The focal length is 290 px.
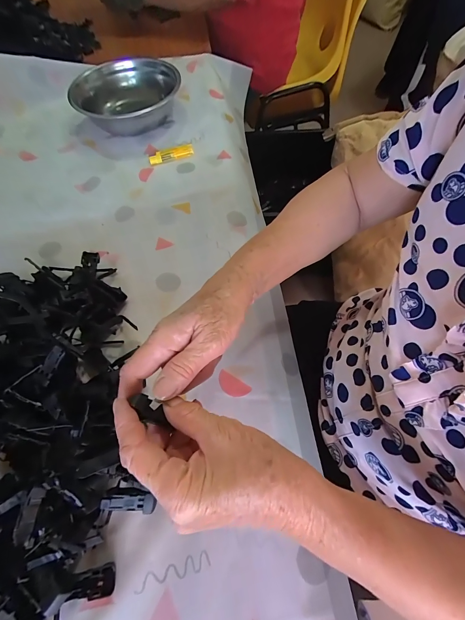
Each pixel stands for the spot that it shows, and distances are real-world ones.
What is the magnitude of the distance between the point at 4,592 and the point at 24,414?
137 mm

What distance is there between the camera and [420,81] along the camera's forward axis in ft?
4.126

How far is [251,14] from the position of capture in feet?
2.442

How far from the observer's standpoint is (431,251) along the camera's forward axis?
0.793 feet

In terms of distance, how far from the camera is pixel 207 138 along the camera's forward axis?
0.538 m

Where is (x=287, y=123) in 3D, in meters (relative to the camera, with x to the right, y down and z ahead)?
(0.194, -0.661, 1.019)

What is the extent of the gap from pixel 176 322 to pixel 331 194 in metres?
0.237

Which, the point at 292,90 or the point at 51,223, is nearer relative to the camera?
the point at 51,223

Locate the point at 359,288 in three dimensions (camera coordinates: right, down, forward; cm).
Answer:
(34.4, -5.9, 77.6)

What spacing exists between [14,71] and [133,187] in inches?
14.81

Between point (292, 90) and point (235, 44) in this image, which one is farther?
point (292, 90)

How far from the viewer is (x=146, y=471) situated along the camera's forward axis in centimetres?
17.1

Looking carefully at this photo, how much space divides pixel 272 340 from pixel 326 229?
14.5cm

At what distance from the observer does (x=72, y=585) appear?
23.4cm

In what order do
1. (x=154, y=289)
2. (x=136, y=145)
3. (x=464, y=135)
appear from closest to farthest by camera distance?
(x=464, y=135)
(x=154, y=289)
(x=136, y=145)

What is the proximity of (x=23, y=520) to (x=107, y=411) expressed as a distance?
96mm

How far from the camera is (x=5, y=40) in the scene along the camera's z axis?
0.745m

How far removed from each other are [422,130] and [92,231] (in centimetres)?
42.4

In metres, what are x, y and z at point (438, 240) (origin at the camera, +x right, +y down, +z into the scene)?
(0.168, -0.057, 0.234)

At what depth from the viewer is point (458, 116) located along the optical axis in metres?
0.213

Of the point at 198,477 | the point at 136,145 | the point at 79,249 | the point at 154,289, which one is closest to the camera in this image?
the point at 198,477

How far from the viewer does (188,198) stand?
466 millimetres

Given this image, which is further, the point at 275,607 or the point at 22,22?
the point at 22,22
